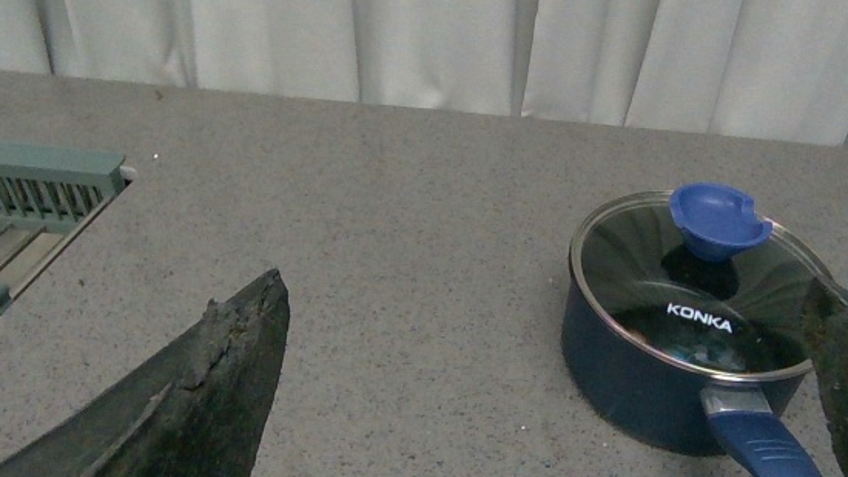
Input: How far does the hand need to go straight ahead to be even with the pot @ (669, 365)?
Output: Around 16.1 centimetres to go.
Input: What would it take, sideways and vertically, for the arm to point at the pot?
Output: About 9.2 centimetres right and 18.7 centimetres down.
